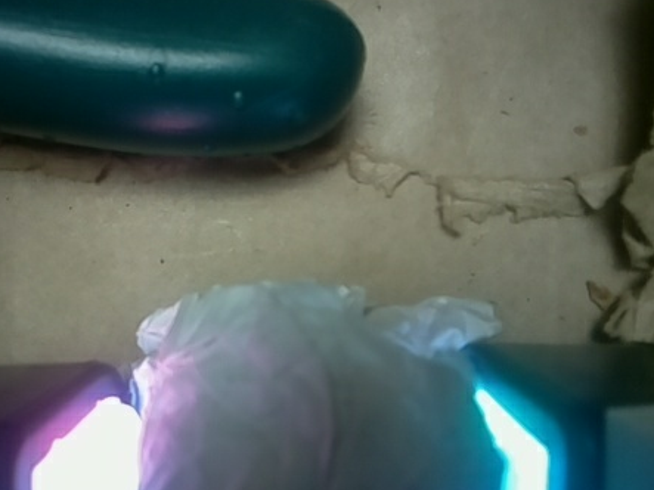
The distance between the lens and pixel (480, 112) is 3 inches.
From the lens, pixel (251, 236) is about 3 inches away.
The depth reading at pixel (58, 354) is 3 inches.
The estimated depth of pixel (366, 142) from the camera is 3 inches.
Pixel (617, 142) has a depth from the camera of 3 inches.
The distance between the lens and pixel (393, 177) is 3 inches.
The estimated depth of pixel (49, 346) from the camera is 3 inches.
